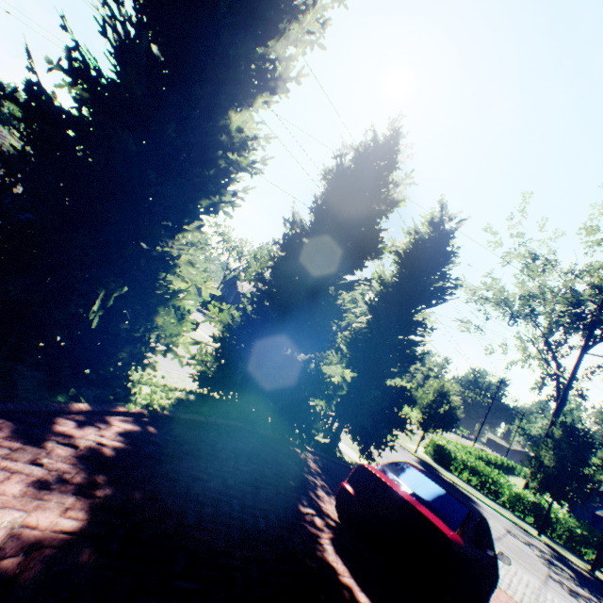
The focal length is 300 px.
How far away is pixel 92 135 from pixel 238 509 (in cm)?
616

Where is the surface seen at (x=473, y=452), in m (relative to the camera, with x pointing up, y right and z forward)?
(-16.79, 19.09, 33.47)

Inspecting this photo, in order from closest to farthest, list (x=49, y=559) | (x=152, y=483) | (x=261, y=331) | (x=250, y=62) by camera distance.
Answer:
(x=49, y=559), (x=152, y=483), (x=250, y=62), (x=261, y=331)

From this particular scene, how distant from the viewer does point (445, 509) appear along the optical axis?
15.2 ft

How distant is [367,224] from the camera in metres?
9.13

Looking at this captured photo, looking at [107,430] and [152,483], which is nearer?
[152,483]

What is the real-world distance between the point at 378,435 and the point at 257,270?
7751 mm

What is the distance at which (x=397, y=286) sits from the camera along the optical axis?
40.7ft

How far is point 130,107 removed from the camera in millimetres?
4992

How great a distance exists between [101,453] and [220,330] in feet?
19.4

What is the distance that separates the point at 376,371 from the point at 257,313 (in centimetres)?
617

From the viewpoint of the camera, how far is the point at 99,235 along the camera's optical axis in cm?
534

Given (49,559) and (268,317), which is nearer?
(49,559)

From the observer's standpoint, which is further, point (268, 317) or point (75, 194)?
point (268, 317)

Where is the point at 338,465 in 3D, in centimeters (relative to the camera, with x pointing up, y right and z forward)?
(-588, 133, 1078)

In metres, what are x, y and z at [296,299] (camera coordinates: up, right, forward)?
(0.06, -0.14, 8.30)

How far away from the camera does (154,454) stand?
405 centimetres

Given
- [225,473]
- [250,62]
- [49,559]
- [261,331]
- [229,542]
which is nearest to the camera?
[49,559]

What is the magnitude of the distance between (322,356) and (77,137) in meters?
8.10

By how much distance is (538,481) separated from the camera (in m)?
18.5

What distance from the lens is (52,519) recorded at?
2318 mm

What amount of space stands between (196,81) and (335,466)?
11.3m

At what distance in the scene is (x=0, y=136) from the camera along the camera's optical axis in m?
20.2
